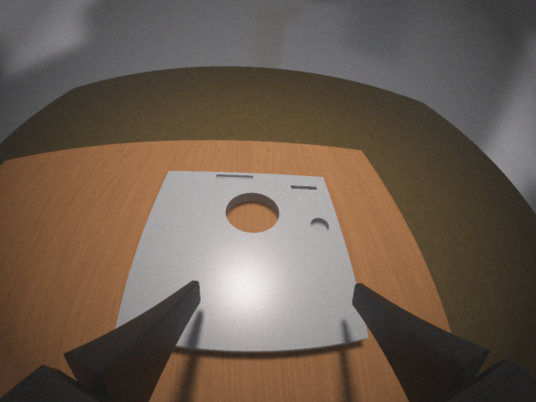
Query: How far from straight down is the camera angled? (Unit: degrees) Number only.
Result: 45
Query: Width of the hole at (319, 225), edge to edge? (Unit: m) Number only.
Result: 0.020
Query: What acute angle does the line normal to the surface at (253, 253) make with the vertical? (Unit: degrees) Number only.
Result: 0
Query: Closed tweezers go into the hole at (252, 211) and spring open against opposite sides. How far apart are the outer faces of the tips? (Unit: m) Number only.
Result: 0.055
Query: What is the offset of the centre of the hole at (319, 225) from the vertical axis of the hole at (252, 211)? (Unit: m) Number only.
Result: 0.070
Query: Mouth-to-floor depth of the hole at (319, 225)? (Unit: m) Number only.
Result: 0.006
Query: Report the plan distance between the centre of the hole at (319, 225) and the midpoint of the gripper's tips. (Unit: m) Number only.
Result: 0.098
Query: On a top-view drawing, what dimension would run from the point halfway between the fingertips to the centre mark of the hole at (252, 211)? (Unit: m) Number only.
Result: 0.100
